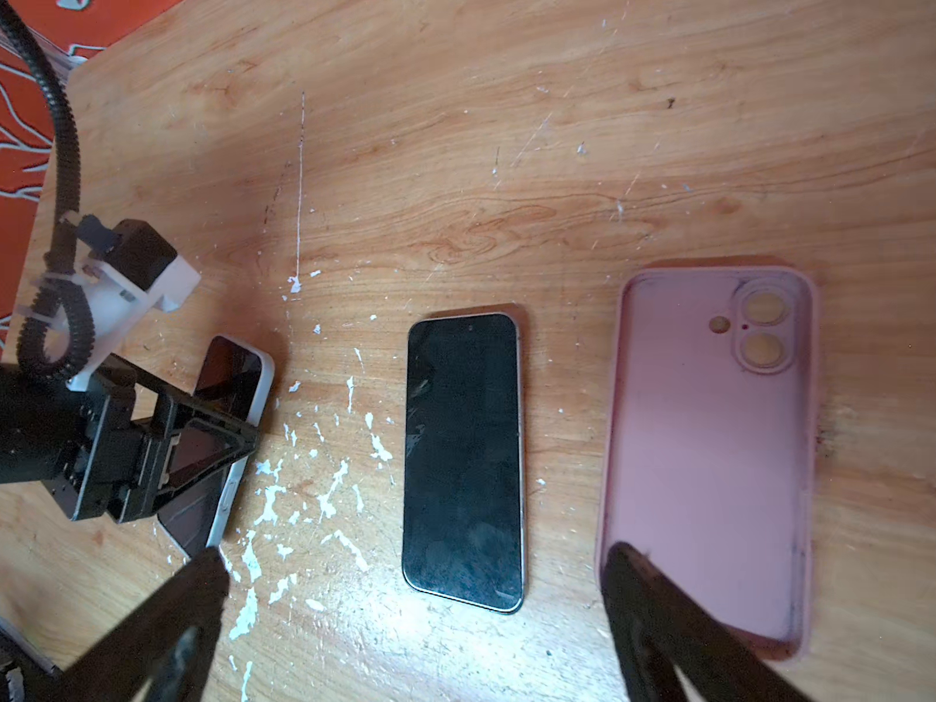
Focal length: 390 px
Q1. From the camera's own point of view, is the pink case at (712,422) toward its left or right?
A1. right

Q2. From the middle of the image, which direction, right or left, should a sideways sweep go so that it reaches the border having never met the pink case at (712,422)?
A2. left

